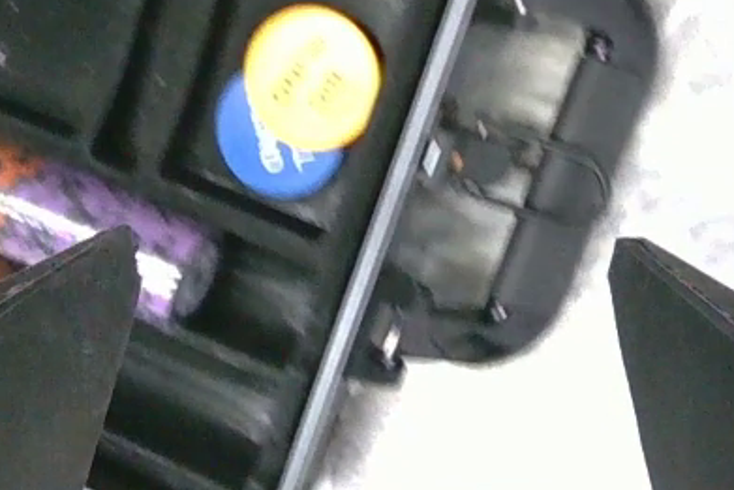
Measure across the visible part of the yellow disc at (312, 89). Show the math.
Actual size ≈ 5.1 cm
Edge pixels: (312, 4), (312, 151)
Apparent size = 151 - 4 = 147 px
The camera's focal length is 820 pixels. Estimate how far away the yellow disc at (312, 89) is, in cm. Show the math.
Depth = focal length × actual size / apparent size = 820 × 5.1 / 147 = 28.4 cm
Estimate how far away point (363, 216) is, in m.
0.259
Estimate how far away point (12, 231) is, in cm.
28.2
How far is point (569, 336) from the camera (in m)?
0.293
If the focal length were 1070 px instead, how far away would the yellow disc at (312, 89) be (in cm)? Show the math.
Depth = focal length × actual size / apparent size = 1070 × 5.1 / 147 = 37.1 cm
